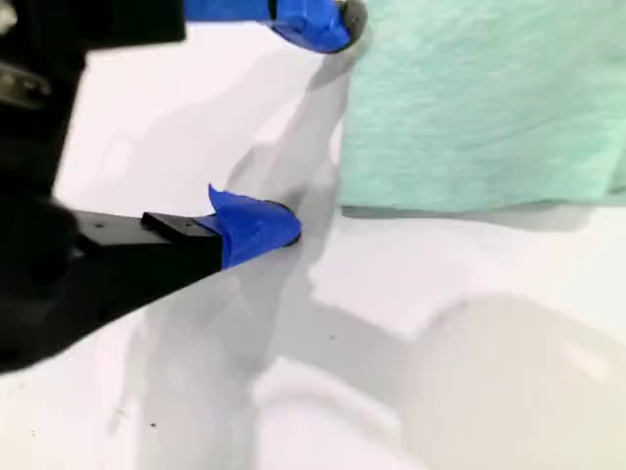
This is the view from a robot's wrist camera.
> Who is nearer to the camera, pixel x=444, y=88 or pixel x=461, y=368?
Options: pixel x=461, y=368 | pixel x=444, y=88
pixel x=461, y=368
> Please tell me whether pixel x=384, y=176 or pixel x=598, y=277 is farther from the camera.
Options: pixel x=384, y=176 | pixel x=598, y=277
pixel x=384, y=176
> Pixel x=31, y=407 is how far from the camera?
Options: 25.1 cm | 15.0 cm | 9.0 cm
25.1 cm
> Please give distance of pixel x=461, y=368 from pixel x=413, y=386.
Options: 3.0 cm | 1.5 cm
1.5 cm
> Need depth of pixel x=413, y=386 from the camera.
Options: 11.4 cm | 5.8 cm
11.4 cm
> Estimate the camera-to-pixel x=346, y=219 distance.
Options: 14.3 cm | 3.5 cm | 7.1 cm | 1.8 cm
14.3 cm
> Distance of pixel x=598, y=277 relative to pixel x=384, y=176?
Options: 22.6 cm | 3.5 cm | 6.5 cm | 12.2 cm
6.5 cm
